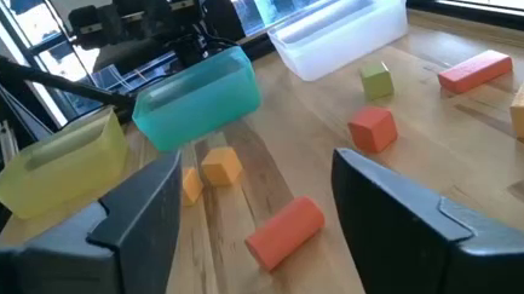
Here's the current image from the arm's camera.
Query: To get to the orange block at (295,223) in this view, which way must the teal tray at (201,98) slide, left or right?
A: left
B: right
Result: B
Query: As seen in the picture, which way should the gripper move horizontally to make room between itself and the orange cube at (220,165)?
A: right
B: left
Result: A
Query: camera-relative depth of the teal tray at (201,98) versus the orange block at (295,223): closer or farther?
A: closer
B: farther
Result: B
Query: Judging by the image, which way, down or up, should the orange block at (295,223) go to reach the orange cube at (220,165)?
A: down
B: up
Result: B
Query: Judging by the image, which way, down or up, should the orange block at (295,223) go to reach the teal tray at (201,98)?
A: up
B: down
Result: A
